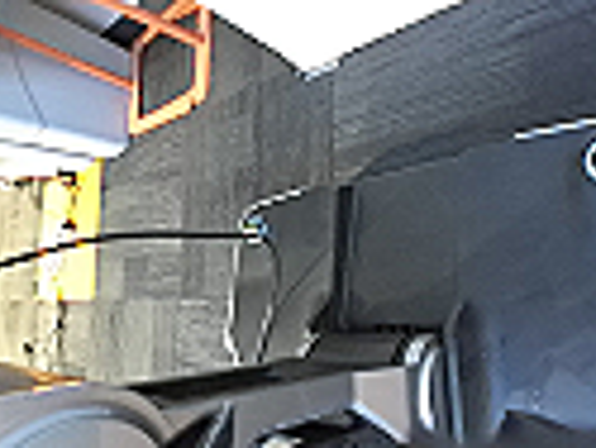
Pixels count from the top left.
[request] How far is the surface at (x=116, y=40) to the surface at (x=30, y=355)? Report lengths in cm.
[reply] 149.8 centimetres
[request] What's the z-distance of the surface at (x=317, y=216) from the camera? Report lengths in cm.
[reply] 70.5 centimetres
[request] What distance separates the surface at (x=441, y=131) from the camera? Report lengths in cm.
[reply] 86.6 centimetres
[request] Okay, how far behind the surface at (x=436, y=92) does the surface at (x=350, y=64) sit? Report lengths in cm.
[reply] 15.4 centimetres
